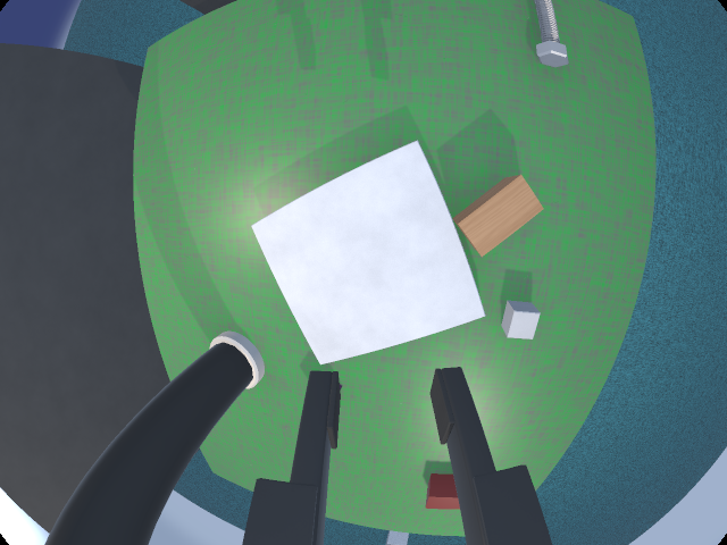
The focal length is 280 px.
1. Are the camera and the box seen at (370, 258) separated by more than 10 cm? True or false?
true
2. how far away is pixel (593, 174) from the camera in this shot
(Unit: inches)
8.0 in.
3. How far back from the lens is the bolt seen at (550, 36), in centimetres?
It's 15.6 cm away.
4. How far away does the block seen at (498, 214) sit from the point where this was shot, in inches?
That's 7.8 in.
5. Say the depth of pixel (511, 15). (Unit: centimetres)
17.4 cm, roughly.
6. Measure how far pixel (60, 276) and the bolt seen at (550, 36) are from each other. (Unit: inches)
About 29.6 in apart.
